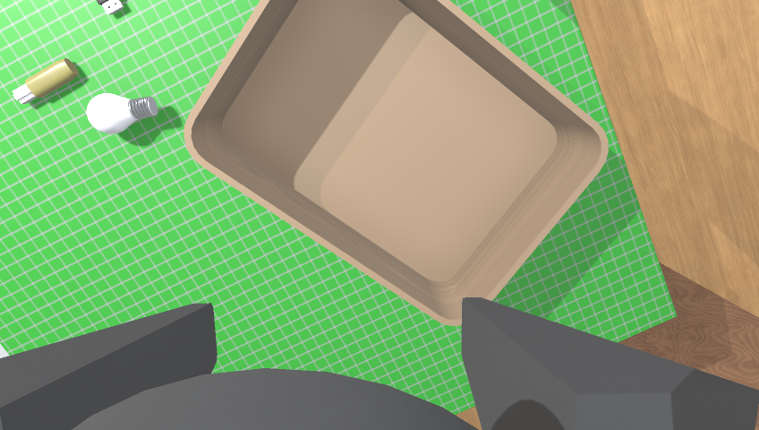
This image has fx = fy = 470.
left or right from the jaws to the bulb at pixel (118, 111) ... Left.
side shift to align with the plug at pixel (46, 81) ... Left 26.3 cm.
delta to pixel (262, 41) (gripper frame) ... Left 7.7 cm, then up 12.0 cm, then forward 27.2 cm.
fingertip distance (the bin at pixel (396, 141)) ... 31.7 cm.
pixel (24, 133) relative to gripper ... Left 29.7 cm, then up 4.9 cm, then forward 30.3 cm.
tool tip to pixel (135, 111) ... 34.5 cm.
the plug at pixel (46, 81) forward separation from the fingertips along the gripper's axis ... 28.9 cm.
